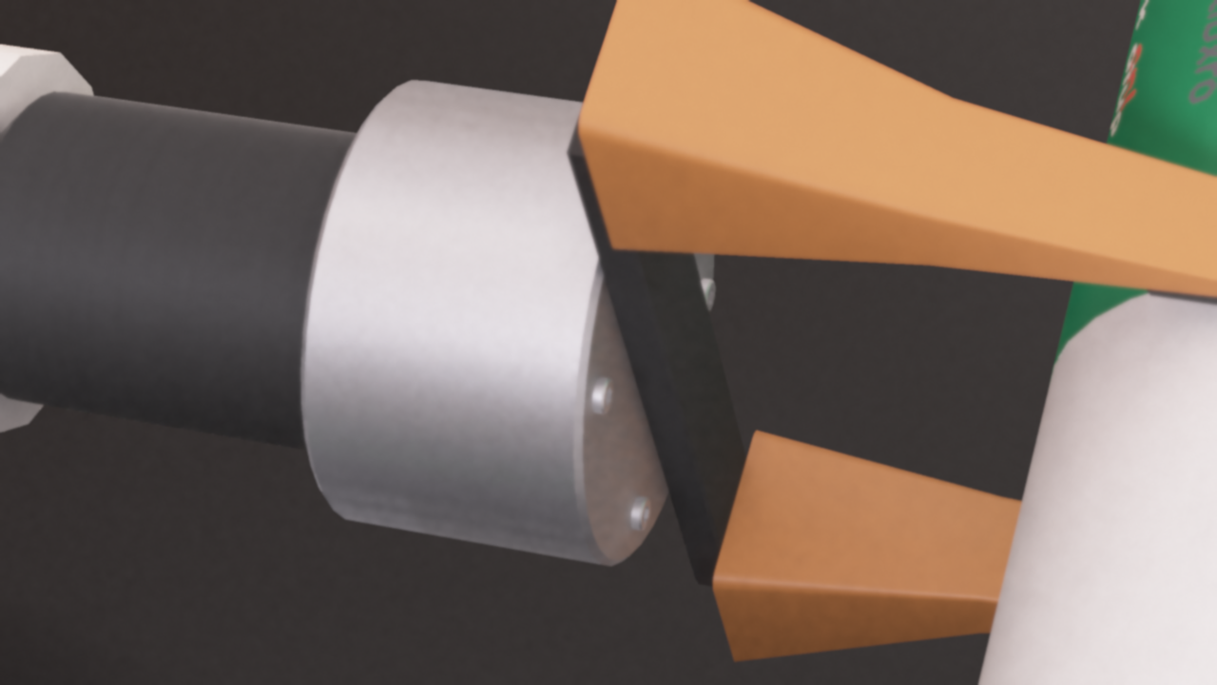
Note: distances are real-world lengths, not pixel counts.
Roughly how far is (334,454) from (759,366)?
0.185 m

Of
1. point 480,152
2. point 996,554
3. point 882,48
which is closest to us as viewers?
point 480,152

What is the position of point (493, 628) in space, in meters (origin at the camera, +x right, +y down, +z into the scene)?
(-0.020, 0.049, 0.562)

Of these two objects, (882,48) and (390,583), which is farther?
(882,48)

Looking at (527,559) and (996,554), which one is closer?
(996,554)

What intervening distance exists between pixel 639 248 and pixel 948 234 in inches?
1.59

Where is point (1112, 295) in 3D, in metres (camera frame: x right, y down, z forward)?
(0.066, -0.006, 0.427)

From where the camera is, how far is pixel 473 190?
44.5 centimetres

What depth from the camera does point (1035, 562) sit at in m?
0.413

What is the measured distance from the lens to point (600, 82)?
398 mm

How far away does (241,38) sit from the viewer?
2.382ft

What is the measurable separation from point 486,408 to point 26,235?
7.6 cm

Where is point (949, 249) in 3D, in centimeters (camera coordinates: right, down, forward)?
(4.2, -1.1, 40.6)

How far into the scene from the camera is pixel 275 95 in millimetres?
706

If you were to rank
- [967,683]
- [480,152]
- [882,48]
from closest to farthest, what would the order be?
1. [480,152]
2. [967,683]
3. [882,48]

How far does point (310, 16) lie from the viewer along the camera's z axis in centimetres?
73.4

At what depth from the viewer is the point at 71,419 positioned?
610mm

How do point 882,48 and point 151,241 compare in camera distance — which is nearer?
point 151,241

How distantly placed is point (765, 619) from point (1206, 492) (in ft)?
0.404

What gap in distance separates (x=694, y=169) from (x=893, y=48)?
334mm

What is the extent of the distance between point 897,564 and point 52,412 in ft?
0.621

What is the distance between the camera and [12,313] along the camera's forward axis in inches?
18.52

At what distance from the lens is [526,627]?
56.3 cm
